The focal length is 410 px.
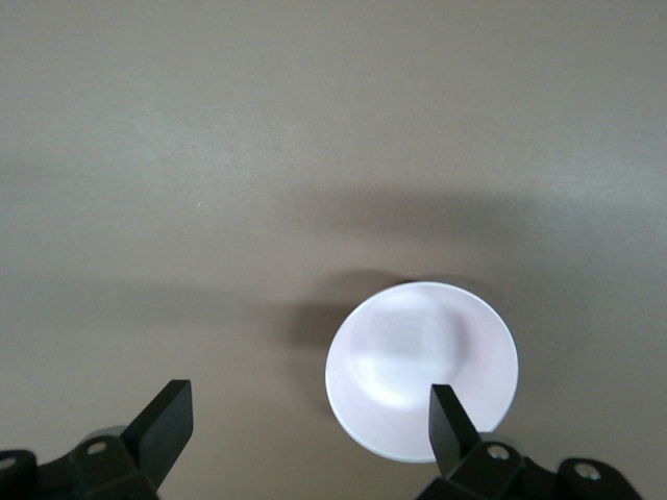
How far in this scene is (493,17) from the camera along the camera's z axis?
0.253 meters

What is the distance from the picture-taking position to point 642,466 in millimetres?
300

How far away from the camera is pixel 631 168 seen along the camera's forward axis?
26.8cm

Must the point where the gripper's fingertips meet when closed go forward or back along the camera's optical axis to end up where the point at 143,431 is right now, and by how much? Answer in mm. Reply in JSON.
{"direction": "back", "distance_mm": 47}

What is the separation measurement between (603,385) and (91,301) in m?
0.371

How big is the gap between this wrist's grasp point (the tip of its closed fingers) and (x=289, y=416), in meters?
0.142

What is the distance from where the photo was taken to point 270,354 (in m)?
0.286

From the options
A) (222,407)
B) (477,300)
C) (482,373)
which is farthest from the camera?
(222,407)

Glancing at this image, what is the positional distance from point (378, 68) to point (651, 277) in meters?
0.237

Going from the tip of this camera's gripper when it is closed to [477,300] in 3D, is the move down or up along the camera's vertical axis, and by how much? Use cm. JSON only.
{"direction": "up", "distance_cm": 3.4}

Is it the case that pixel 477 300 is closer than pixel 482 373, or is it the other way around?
pixel 477 300

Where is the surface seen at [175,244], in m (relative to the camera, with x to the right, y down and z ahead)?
(-0.109, -0.007, 0.274)

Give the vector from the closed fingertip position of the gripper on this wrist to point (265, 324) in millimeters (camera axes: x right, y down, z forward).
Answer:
(-40, -13, 118)

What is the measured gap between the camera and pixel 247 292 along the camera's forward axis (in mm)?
279

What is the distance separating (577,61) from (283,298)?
0.247 meters

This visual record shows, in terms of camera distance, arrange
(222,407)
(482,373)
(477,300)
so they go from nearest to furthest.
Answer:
(477,300), (482,373), (222,407)

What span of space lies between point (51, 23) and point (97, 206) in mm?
116

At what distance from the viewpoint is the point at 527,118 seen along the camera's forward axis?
0.263m

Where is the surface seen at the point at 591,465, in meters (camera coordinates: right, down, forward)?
(0.062, 0.052, 0.098)

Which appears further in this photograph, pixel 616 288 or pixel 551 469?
pixel 551 469

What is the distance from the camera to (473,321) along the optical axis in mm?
270

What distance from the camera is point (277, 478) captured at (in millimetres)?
300

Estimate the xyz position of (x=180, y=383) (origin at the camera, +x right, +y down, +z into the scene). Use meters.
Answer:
(-0.056, 0.047, 0.145)

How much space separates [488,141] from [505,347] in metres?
0.135

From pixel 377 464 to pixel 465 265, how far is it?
16.2 centimetres

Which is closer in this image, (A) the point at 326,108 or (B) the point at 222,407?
(A) the point at 326,108

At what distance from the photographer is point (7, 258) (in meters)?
0.274
